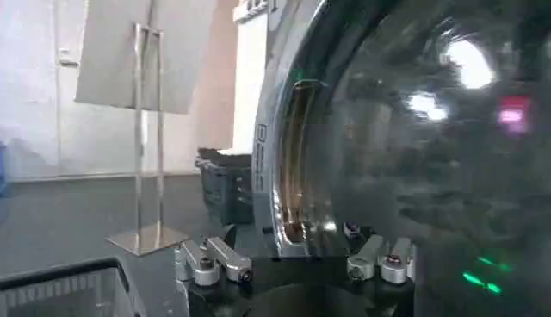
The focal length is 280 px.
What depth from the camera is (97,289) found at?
71.5 cm

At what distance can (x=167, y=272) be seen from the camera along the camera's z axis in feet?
4.001

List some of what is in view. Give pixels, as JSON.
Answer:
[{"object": "chrome ring", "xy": [288, 154]}]

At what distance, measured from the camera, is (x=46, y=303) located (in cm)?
65.2

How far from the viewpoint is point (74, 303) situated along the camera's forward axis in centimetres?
68.7

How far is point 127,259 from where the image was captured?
4.293 ft
